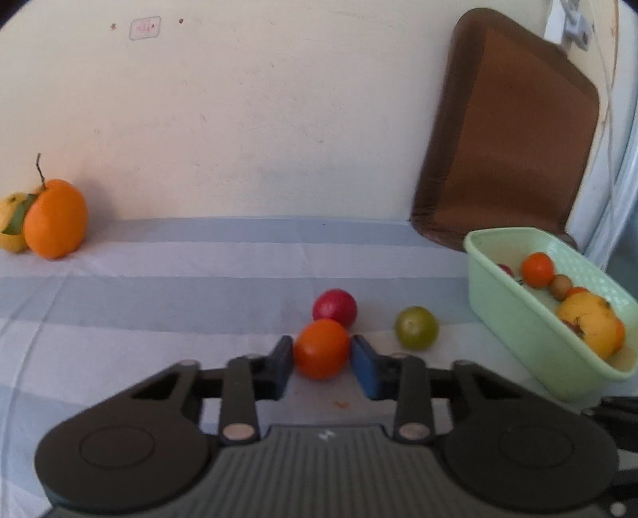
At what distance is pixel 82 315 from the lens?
15.6 centimetres

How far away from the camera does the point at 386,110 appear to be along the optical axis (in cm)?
28.4

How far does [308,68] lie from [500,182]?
0.288 meters

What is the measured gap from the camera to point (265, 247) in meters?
0.267

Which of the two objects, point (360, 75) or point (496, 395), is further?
point (360, 75)

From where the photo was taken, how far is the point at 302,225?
31.8 centimetres

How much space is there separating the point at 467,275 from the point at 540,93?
284mm

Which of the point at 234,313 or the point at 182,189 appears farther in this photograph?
the point at 182,189

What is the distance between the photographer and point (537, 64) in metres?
0.233

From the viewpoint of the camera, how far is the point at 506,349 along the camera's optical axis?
0.185 m

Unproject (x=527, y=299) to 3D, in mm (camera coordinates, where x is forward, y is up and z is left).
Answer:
(152, -16, -123)

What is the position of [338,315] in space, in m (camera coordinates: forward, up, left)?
(0.170, -0.025, -0.007)

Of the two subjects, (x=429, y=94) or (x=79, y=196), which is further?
(x=429, y=94)

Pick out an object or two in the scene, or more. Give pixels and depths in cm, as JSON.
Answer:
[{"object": "striped cloth", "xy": [160, 303], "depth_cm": 18.3}, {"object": "red tomato", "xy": [334, 308], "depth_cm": 17.1}, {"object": "small orange tomato", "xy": [322, 349], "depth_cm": 13.9}, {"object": "green tomato", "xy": [416, 328], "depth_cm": 17.1}]

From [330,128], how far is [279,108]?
0.192ft

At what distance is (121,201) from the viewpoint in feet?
0.899

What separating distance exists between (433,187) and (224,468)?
356 mm

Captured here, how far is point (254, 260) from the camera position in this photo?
245mm
